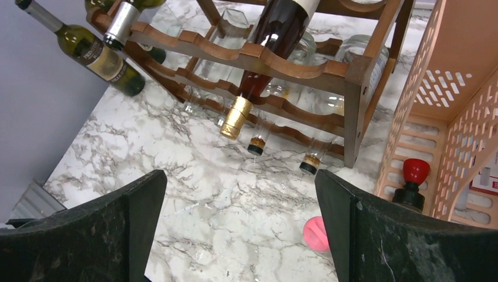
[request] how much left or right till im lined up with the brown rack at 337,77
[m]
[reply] I'd say 0.084 meters right.
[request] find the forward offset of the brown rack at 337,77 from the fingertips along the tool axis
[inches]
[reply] About 4.3 inches.
